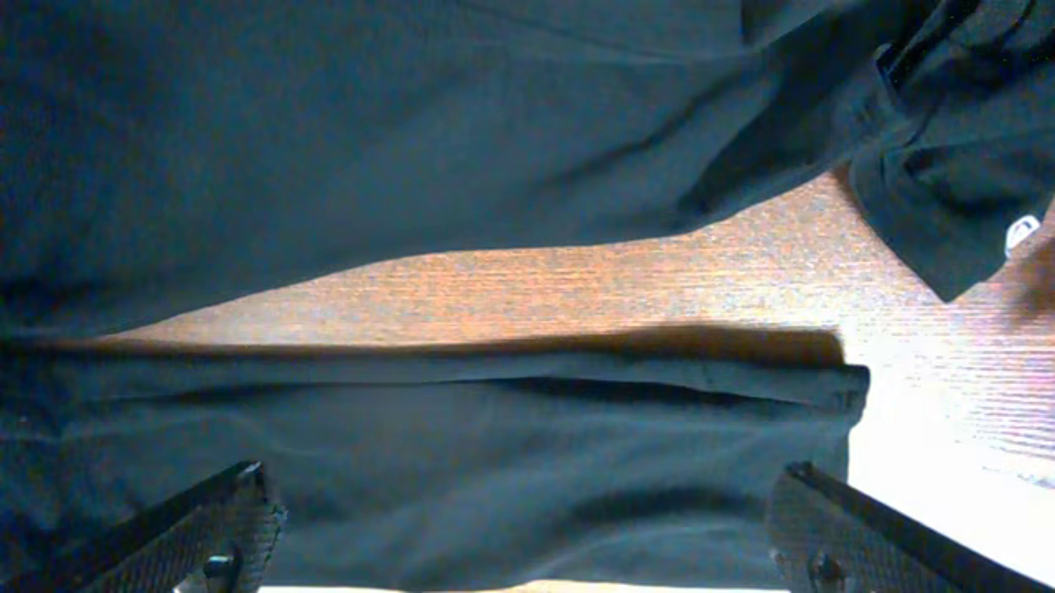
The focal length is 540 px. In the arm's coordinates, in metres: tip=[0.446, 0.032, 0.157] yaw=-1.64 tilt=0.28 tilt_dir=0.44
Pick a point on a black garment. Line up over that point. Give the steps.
Black garment: at (482, 471)
Where the gripper would land: (572, 306)
Error right in the picture: about -0.043 m
Error up in the picture: about -0.087 m
Picture right, in the arm's axes = (cos(yaw), sin(yaw)) = (cos(-1.64), sin(-1.64)) = (-0.069, -0.998)
Picture up, in the arm's axes = (-sin(yaw), cos(yaw)) = (0.998, -0.069)
Move = error right * picture right + error up * picture up = -0.043 * (-0.069, -0.998) + (-0.087) * (0.998, -0.069) = (-0.084, 0.049) m
Goal = tip + move = (0.446, 0.032) + (-0.084, 0.049) = (0.362, 0.081) m
Distance to move = sqrt((-0.084)^2 + 0.049^2) = 0.097 m
Lined up to begin with (within 0.02 m)? 0.097 >= 0.02, so no
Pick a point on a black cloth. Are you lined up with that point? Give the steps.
Black cloth: at (257, 145)
Where the gripper would land: (572, 306)
Error right in the picture: about -0.154 m
Error up in the picture: about 0.075 m
Picture right, in the arm's axes = (cos(yaw), sin(yaw)) = (cos(-1.64), sin(-1.64)) = (-0.069, -0.998)
Picture up, in the arm's axes = (-sin(yaw), cos(yaw)) = (0.998, -0.069)
Move = error right * picture right + error up * picture up = -0.154 * (-0.069, -0.998) + 0.075 * (0.998, -0.069) = (0.085, 0.149) m
Goal = tip + move = (0.446, 0.032) + (0.085, 0.149) = (0.531, 0.181) m
Distance to move = sqrt(0.085^2 + 0.149^2) = 0.172 m
Lined up (within 0.02 m)? 0.172 >= 0.02, so no
